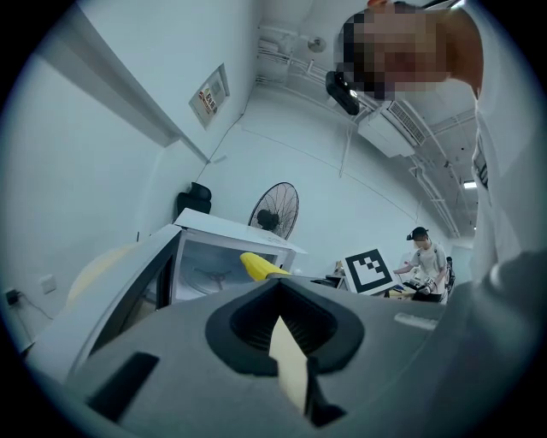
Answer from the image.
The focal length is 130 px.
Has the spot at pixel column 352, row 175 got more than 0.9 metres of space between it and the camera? yep
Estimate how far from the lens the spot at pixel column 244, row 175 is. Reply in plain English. The spot at pixel column 244, row 175 sits 1.7 metres from the camera.
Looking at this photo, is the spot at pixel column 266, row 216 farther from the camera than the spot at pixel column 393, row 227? nope
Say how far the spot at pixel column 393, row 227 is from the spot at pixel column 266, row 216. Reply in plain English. The direct distance between the spot at pixel column 393, row 227 and the spot at pixel column 266, row 216 works out to 2.6 metres.
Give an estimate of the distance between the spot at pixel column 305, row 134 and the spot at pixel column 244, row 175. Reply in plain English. The vector from the spot at pixel column 305, row 134 to the spot at pixel column 244, row 175 has a length of 1.1 metres.
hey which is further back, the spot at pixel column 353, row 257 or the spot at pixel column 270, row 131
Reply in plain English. Measured from the camera, the farther of the spot at pixel column 353, row 257 and the spot at pixel column 270, row 131 is the spot at pixel column 270, row 131.
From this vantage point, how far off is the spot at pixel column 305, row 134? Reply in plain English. The picture puts the spot at pixel column 305, row 134 at a depth of 1.7 metres.
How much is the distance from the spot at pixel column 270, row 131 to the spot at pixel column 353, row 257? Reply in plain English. Straight-line distance, the spot at pixel column 270, row 131 to the spot at pixel column 353, row 257: 2.0 metres.
